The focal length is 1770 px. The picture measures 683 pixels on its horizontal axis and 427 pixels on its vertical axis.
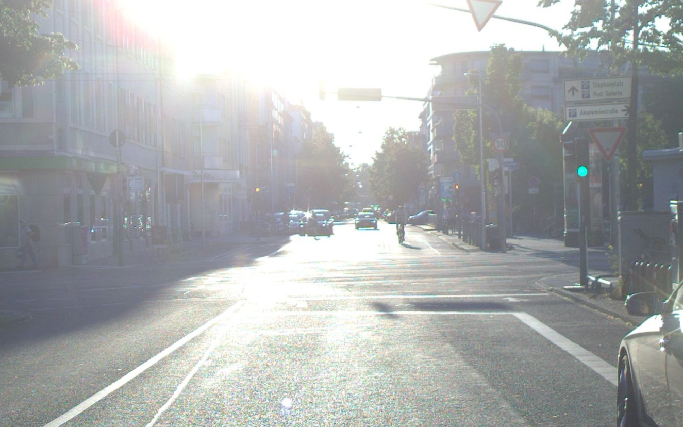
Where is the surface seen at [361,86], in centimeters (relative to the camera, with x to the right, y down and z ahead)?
(72, -454, 6359)

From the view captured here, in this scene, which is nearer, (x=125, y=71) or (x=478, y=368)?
(x=478, y=368)

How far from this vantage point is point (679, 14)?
31.8 meters

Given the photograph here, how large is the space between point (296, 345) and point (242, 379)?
433 cm

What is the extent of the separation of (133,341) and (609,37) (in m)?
12.1

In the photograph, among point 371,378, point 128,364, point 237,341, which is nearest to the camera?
point 371,378

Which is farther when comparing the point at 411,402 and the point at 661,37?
the point at 661,37

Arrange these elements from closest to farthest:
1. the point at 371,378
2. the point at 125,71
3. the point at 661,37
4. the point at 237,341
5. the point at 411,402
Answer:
the point at 411,402 → the point at 371,378 → the point at 237,341 → the point at 661,37 → the point at 125,71

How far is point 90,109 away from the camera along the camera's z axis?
6398 centimetres

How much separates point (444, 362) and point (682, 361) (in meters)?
8.72

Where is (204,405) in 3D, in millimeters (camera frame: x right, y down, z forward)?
(-1096, 1526, 14089)

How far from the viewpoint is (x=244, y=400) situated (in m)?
14.6

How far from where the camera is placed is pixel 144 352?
66.3 ft

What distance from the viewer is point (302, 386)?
1583 cm

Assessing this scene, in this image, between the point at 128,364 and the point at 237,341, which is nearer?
the point at 128,364

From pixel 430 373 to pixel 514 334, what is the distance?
217 inches

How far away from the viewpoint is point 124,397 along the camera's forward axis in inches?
585

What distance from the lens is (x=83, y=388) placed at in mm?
16038

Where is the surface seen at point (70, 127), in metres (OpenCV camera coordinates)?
(-9.08, -2.86, 59.02)

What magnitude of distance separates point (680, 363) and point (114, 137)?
59.4 m

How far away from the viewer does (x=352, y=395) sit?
49.3 ft

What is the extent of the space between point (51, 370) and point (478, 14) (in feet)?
67.8

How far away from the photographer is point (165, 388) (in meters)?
15.9
